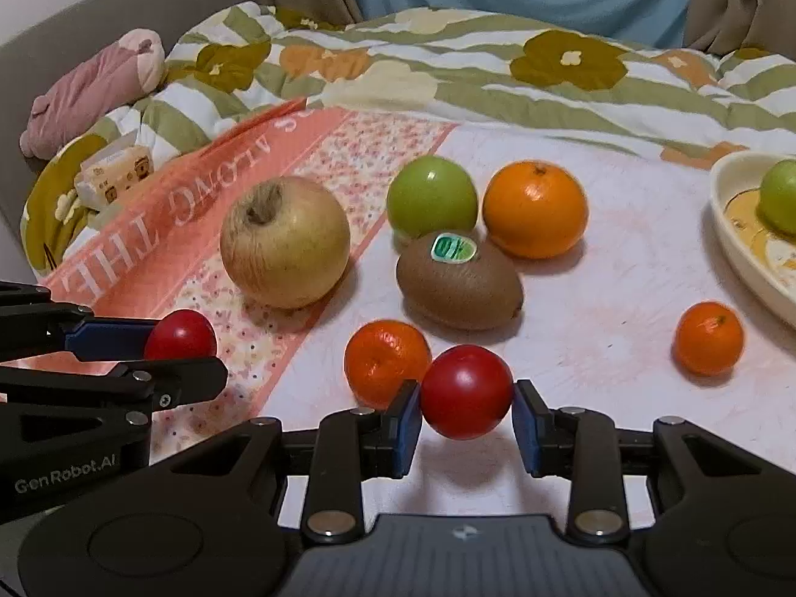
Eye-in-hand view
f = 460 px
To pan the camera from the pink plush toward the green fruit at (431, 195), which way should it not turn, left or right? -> left
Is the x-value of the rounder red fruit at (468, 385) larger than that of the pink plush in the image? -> yes
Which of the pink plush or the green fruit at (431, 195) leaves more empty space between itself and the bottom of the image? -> the pink plush
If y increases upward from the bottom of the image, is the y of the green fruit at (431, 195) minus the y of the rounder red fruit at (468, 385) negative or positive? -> positive
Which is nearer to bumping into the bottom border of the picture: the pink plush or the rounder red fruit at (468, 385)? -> the rounder red fruit
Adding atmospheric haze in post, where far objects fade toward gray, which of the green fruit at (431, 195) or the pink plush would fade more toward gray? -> the pink plush
